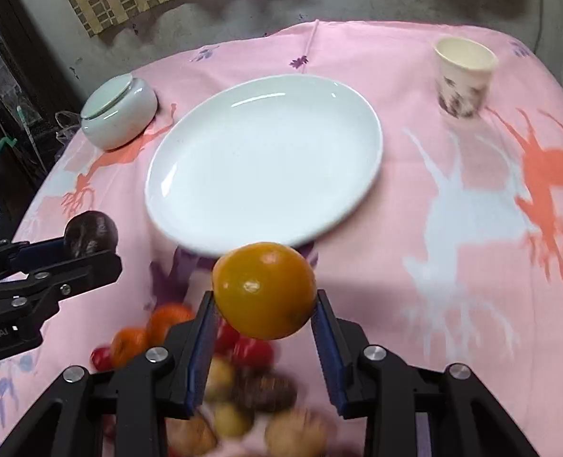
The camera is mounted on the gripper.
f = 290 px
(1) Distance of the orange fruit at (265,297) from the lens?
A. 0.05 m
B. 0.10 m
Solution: B. 0.10 m
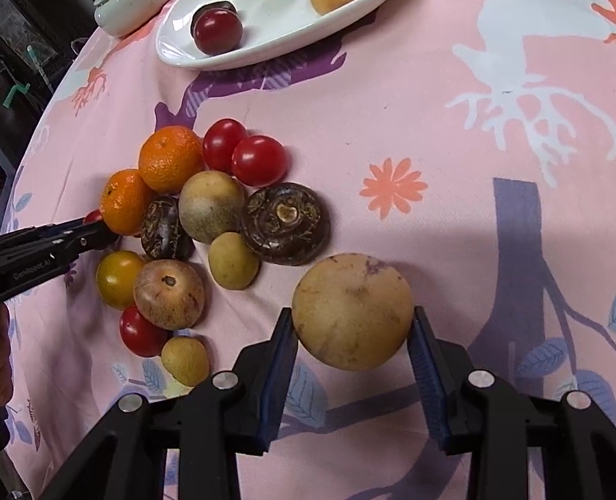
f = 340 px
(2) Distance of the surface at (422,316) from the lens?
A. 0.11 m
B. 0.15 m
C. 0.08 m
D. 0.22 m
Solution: A. 0.11 m
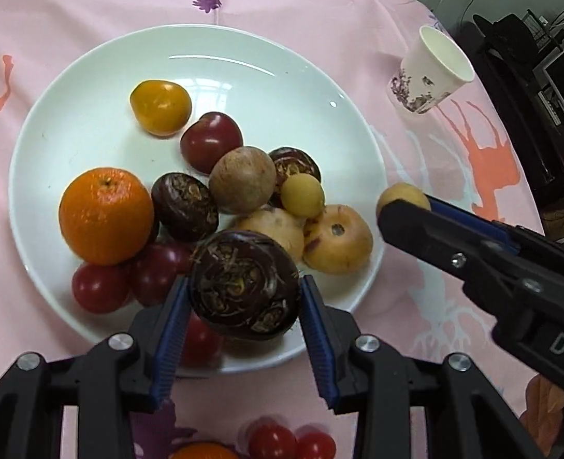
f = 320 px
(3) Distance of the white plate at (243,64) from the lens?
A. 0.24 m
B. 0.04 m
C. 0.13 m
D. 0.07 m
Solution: A. 0.24 m
